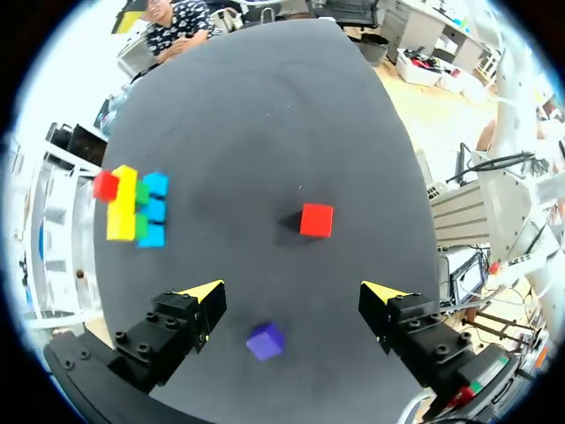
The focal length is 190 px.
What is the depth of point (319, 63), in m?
0.26
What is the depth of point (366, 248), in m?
0.20
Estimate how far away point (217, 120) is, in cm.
25.4
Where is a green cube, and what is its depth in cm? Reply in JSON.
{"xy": [142, 189], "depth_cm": 19.9}
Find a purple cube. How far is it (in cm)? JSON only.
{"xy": [266, 342], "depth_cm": 16.6}
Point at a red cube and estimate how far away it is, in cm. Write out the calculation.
Position in the image: (316, 216)
Opposite edges: (315, 235), (318, 204)
Apparent span = sqrt((318 - 315)^2 + (235 - 204)^2) = 31 px
True span: about 3.2 cm
Depth = focal length * true span / apparent span = 190 * 3.2 / 31 = 19.6 cm
